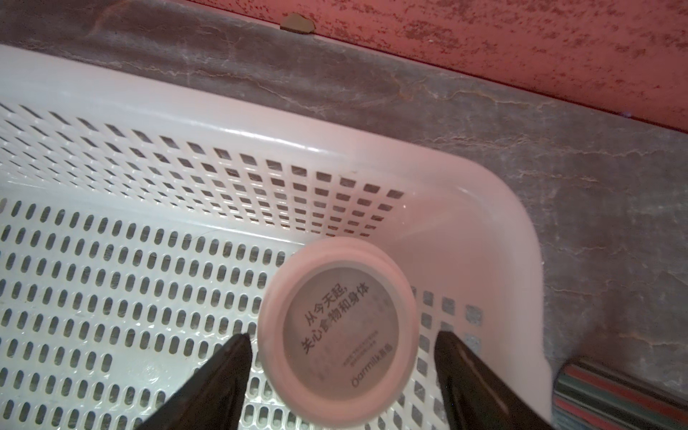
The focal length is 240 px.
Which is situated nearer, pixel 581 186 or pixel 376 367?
pixel 376 367

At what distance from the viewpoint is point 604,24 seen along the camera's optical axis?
18.0 centimetres

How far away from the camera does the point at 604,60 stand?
0.677ft

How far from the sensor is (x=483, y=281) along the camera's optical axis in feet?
0.32

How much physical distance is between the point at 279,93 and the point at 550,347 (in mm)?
292

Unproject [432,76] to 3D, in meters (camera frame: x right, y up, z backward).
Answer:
(0.083, 0.113, -0.217)

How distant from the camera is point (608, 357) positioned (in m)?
0.20

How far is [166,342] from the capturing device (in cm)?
16.1

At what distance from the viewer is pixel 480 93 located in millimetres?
219

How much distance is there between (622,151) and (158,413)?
1.198 ft

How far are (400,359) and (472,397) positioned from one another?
0.117ft

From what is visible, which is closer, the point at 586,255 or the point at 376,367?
the point at 376,367

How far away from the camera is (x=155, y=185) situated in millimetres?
139

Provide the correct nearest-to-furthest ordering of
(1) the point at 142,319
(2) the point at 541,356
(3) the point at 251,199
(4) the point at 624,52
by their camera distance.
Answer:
1. (2) the point at 541,356
2. (3) the point at 251,199
3. (1) the point at 142,319
4. (4) the point at 624,52

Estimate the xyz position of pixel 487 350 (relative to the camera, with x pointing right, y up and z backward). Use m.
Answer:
(0.057, -0.050, -0.092)

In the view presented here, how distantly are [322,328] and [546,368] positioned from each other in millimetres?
81

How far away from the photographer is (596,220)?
0.698ft

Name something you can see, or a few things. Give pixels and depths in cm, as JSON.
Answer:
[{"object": "basket", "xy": [483, 208], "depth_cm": 9.3}]
